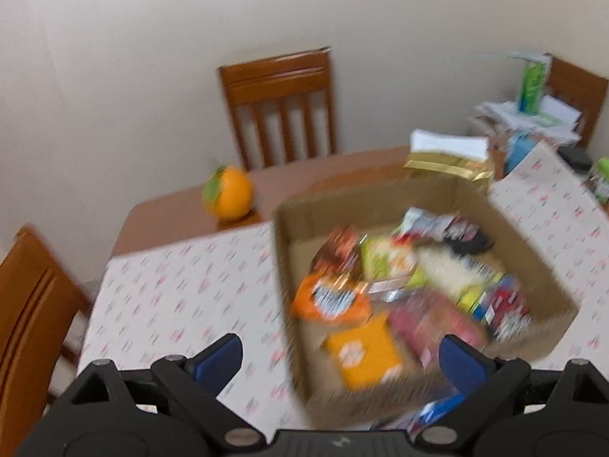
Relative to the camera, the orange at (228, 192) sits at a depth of 46.0 centimetres.
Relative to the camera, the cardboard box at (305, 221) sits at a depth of 41.0 centimetres.
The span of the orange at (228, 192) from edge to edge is 7.5 centimetres.
